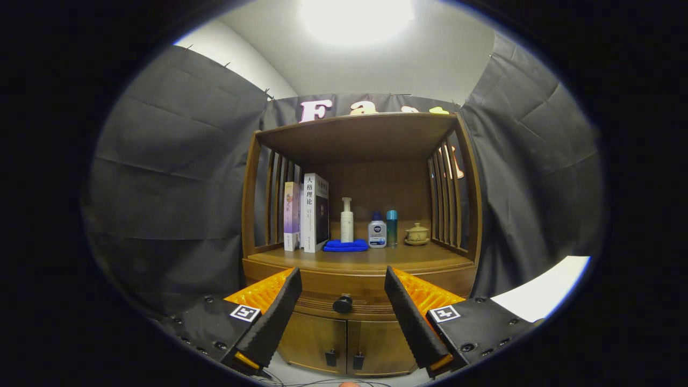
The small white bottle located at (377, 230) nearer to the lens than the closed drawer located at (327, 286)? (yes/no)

No.

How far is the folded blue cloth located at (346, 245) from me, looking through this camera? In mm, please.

Roughly 511 millimeters.

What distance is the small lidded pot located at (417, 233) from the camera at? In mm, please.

Roughly 545 millimeters.

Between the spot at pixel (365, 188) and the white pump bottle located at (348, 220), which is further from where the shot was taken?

The spot at pixel (365, 188).

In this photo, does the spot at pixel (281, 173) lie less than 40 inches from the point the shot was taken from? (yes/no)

Yes.

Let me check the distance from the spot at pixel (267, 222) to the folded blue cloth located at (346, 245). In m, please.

Roughly 0.248 meters.

